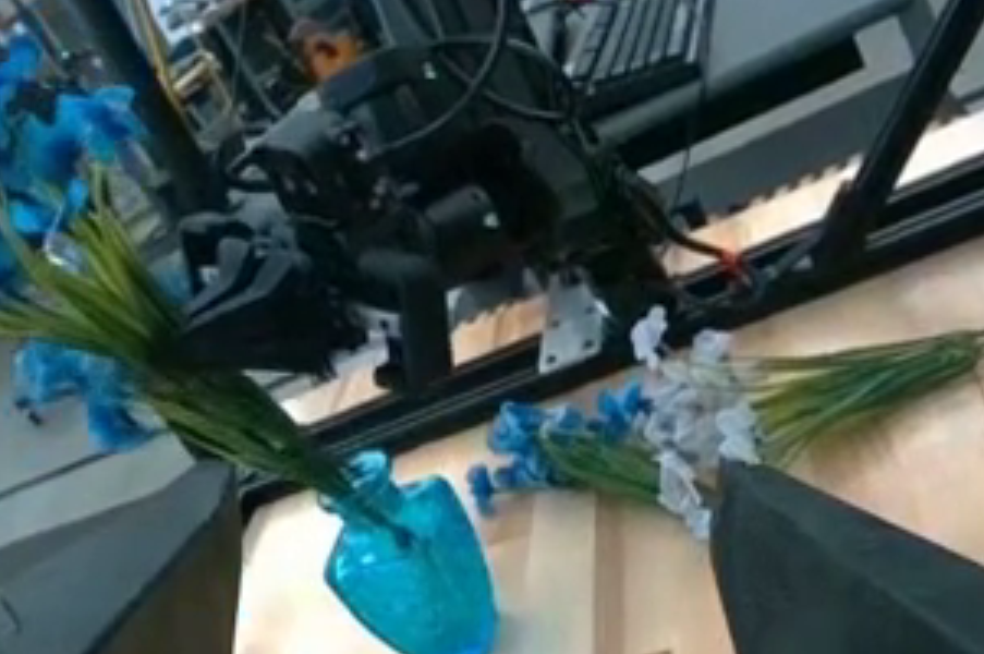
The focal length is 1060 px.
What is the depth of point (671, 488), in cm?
58.0
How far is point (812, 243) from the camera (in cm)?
71.3
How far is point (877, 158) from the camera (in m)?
0.667
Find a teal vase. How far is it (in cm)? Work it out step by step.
Location: (410, 573)
Endpoints: (333, 587), (475, 539)
Span in the image = sqrt((475 - 333)^2 + (587 - 539)^2) = 150 px
Physical span: about 8.3 cm
Distance from the camera = focal length * physical span / span in the image = 1060 * 8.3 / 150 = 58.7 cm
